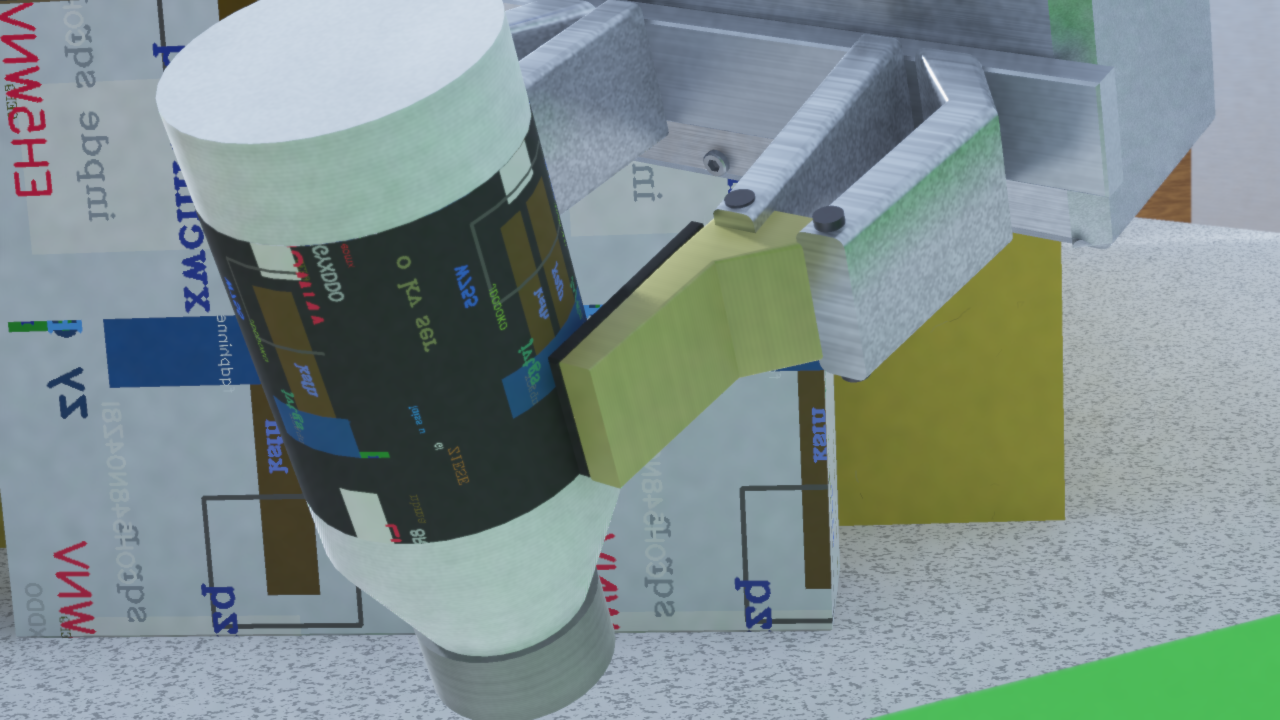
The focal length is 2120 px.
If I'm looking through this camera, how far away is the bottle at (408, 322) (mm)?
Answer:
273
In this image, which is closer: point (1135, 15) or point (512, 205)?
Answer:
point (512, 205)
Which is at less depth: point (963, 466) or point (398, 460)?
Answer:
point (398, 460)
